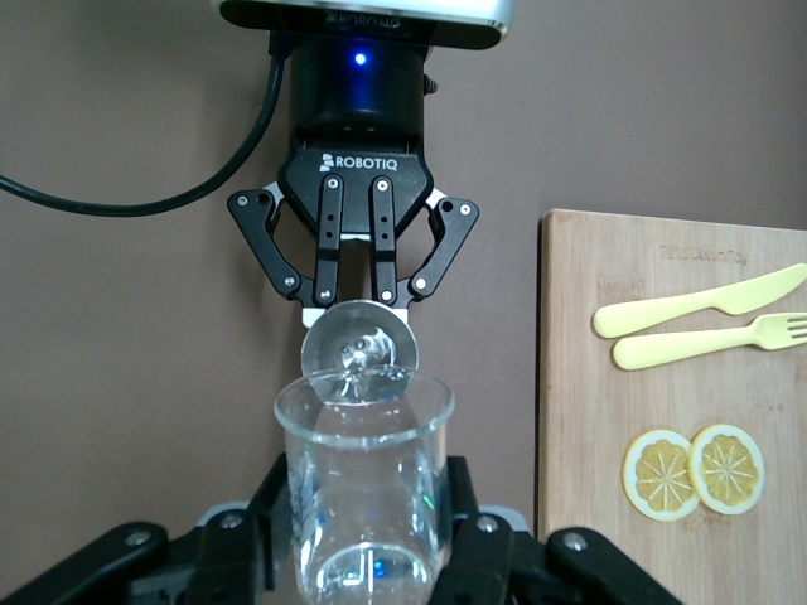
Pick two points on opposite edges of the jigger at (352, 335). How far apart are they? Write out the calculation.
Actual size ~ 4.7 cm
Edge pixels: (303, 339), (412, 332)
Size in pixels = sqrt((412 - 303)**2 + (339 - 332)**2) = 109 px
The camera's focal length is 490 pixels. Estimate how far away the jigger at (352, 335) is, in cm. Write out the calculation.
Distance = focal length * actual size / size in pixels = 490 * 4.7 / 109 = 21.1 cm
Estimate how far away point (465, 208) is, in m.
0.242
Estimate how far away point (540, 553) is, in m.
0.111
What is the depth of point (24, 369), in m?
0.316
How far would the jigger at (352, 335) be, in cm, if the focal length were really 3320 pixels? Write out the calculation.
Distance = focal length * actual size / size in pixels = 3320 * 4.7 / 109 = 143.2 cm
